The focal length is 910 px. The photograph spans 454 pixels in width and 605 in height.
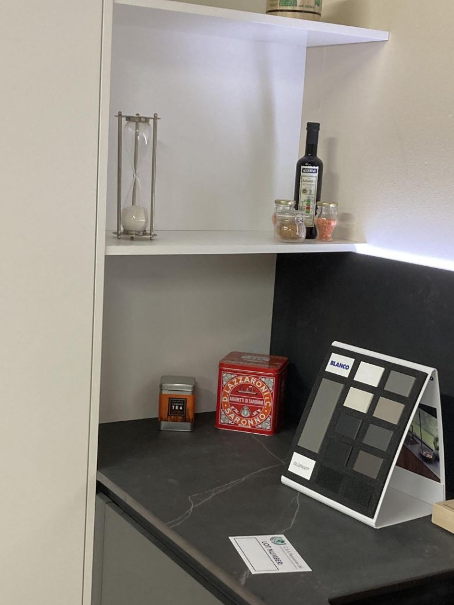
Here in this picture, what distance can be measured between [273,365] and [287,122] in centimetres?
64

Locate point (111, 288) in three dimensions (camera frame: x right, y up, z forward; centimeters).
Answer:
(-29, 3, 227)

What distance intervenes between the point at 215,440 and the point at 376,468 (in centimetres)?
55

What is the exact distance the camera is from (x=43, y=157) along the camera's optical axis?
1.78 m

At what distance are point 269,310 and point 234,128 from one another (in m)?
0.50

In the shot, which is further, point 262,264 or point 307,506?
point 262,264

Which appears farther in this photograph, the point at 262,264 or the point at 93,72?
the point at 262,264

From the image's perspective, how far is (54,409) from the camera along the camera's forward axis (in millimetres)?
1883

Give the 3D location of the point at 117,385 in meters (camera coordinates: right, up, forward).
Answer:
(-0.28, -0.21, 2.31)

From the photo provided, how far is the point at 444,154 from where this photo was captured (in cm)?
198

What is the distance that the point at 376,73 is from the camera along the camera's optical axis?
217 cm

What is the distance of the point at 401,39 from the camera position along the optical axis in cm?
209

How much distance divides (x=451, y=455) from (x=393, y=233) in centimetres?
53

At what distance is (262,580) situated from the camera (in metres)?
1.53

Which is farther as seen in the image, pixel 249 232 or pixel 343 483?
pixel 249 232

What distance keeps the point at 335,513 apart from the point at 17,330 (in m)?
0.74

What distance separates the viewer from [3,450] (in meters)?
1.84

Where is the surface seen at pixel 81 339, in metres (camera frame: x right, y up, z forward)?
(-0.30, -0.08, 1.89)

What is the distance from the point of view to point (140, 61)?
7.25ft

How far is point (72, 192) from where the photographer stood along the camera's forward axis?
182cm

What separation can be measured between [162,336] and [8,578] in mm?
746
